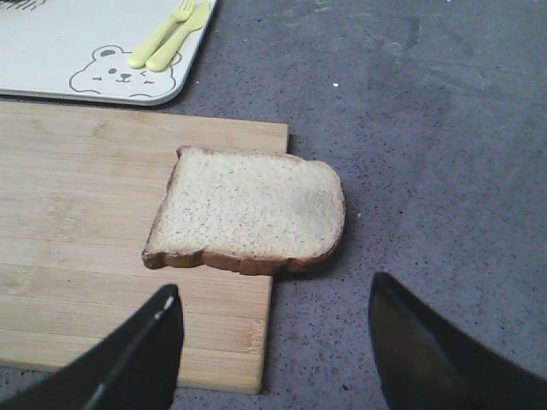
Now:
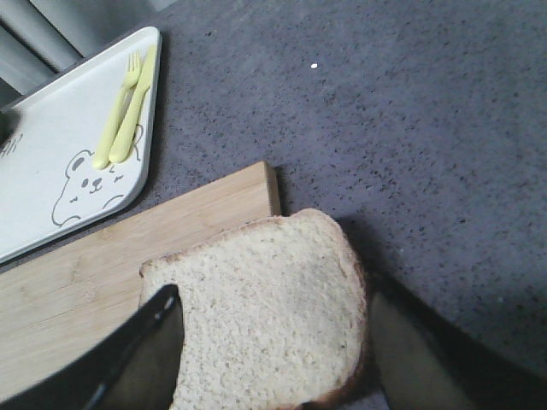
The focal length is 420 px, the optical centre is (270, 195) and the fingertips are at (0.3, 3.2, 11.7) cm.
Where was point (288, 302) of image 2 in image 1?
[293, 206]
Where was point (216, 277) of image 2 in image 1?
[243, 175]
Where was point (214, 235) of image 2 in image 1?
[247, 150]
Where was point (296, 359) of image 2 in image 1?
[290, 236]
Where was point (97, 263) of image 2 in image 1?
[123, 132]
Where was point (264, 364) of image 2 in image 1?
[268, 232]
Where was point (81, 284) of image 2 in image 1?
[103, 140]
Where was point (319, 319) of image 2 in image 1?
[311, 221]
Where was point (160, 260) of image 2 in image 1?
[197, 149]
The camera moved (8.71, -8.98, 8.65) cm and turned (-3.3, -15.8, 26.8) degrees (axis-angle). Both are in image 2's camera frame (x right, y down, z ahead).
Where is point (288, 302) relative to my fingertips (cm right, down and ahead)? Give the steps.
Same point in image 1: (293, 206)
Lens distortion: small
Corrected for the turn = (293, 206) rotated by (3.3, 15.8, -26.8) degrees = (407, 142)
Parallax in y = 142 − 302 = -160 px
Pixels from centre = 142 − 195 = -53 px
Depth = (focal length × move down − pixels from centre × move ahead) / parallax = (420 × (-8.98) − (-53) × 8.65) / (-160) = (-3771.6 − (-458.45)) / (-160) = -3313.15 / (-160) = 20.7 cm
Right of the camera = (x − centre x) × depth / focal length = (288 − 270) × 20.7 / 420 = 0.9 cm
Down from the camera = (y − centre y) × depth / focal length = (302 − 195) × 20.7 / 420 = 5.3 cm
Offset = (right, down, depth) − fingertips = (0.9, 5.3, 20.7) − (0.3, 3.2, 11.7) = (0.6, 2.1, 9.0) cm
Between the fingers? no
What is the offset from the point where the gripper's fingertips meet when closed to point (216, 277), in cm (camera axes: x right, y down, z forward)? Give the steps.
Same point in image 1: (243, 175)
Lens distortion: small
Corrected for the turn = (243, 175) rotated by (3.3, 15.8, -26.8) degrees = (344, 138)
Parallax in y = 138 − 277 = -139 px
Pixels from centre = 138 − 195 = -57 px
Depth = (focal length × move down − pixels from centre × move ahead) / parallax = (420 × (-8.98) − (-57) × 8.65) / (-139) = (-3771.6 − (-493.05)) / (-139) = -3278.55 / (-139) = 23.6 cm
Right of the camera = (x − centre x) × depth / focal length = (216 − 270) × 23.6 / 420 = -3.0 cm
Down from the camera = (y − centre y) × depth / focal length = (277 − 195) × 23.6 / 420 = 4.6 cm
Offset = (right, down, depth) − fingertips = (-3.0, 4.6, 23.6) − (0.3, 3.2, 11.7) = (-3.3, 1.4, 11.9) cm
Between the fingers? no
